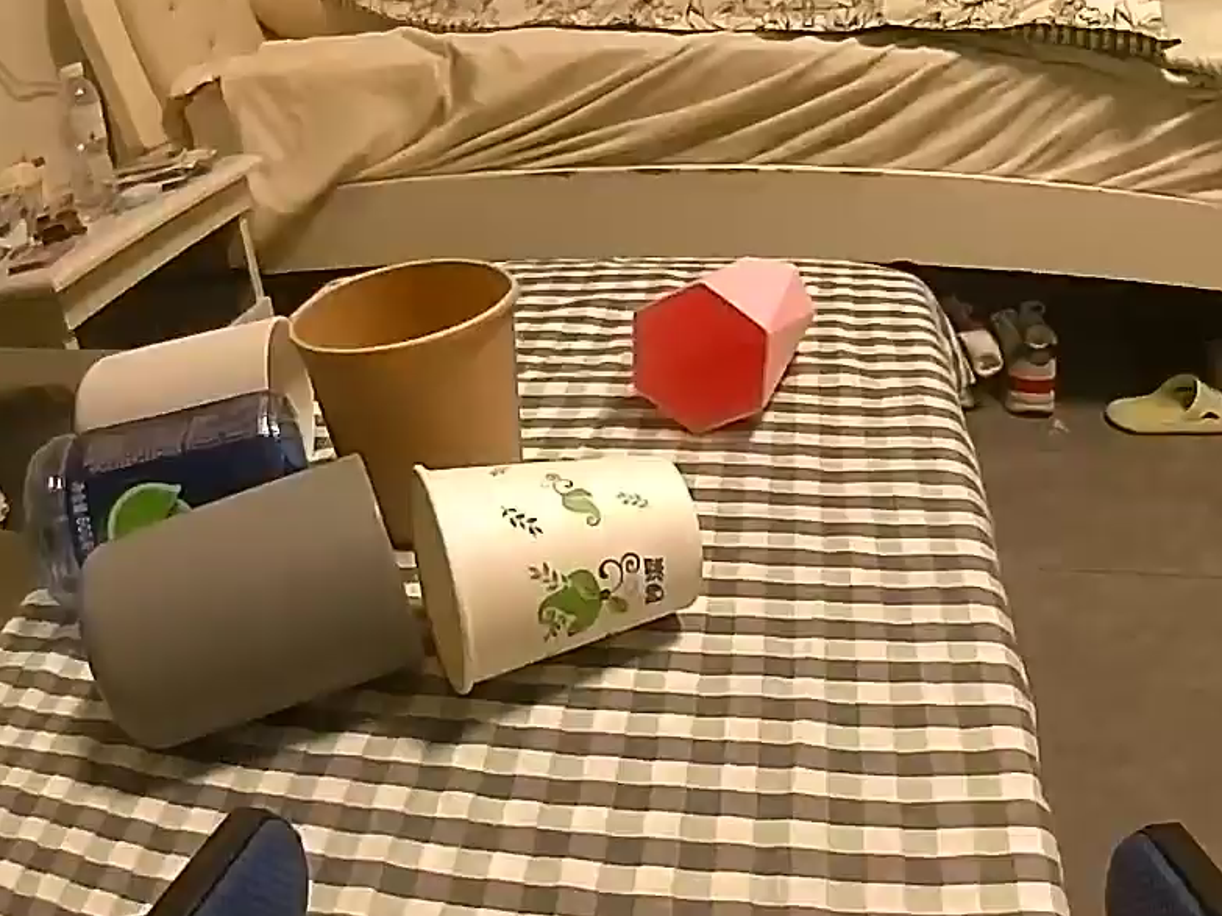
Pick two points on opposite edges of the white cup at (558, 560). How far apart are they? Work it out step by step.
Real span ≈ 5.7 cm
Edge pixels: (553, 462), (564, 649)
Span in pixels = √((564 − 553)² + (649 − 462)²) = 187 px
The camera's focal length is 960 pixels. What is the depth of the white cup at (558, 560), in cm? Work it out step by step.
Distance from the camera = focal length × real span ÷ span in pixels = 960 × 5.7 ÷ 187 = 29.3 cm
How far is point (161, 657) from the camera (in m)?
0.246
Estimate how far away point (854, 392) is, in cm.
45.4
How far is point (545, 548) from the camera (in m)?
0.276
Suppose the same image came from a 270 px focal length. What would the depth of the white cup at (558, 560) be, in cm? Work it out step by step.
Distance from the camera = focal length × real span ÷ span in pixels = 270 × 5.7 ÷ 187 = 8.2 cm
